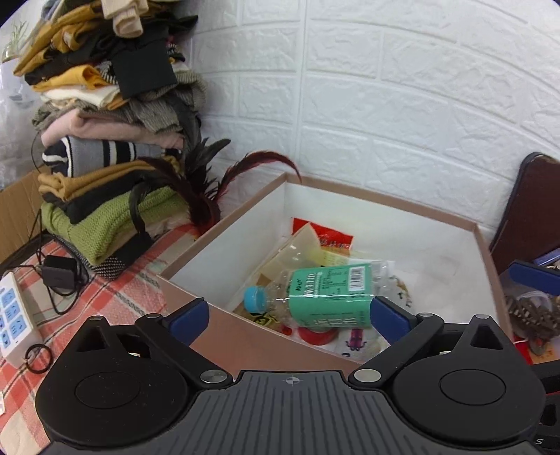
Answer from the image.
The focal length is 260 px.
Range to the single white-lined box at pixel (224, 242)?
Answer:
Along the camera's viewing axis, the single white-lined box at pixel (224, 242) is 0.277 meters out.
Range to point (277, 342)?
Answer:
Along the camera's viewing axis, point (277, 342) is 0.163 meters out.
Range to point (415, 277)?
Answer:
Along the camera's viewing axis, point (415, 277) is 0.373 meters out.
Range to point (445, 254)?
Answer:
Along the camera's viewing axis, point (445, 254) is 0.345 meters out.
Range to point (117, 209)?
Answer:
Along the camera's viewing axis, point (117, 209) is 0.288 meters out.
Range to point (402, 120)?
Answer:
Along the camera's viewing axis, point (402, 120) is 0.285 meters out.
